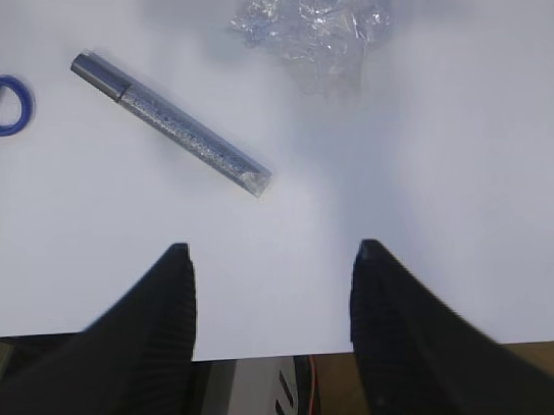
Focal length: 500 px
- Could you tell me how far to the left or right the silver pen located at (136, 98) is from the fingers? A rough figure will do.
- Left: 73 millimeters
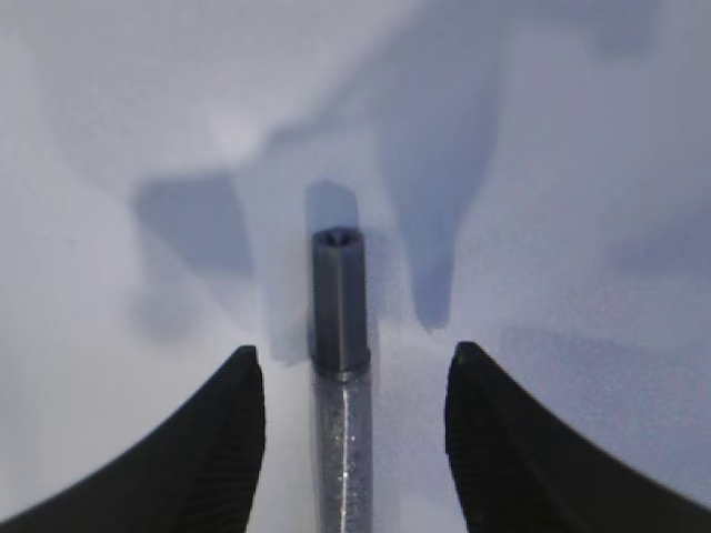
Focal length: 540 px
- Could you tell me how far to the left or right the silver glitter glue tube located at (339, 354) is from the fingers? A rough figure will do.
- Left: 3 millimeters
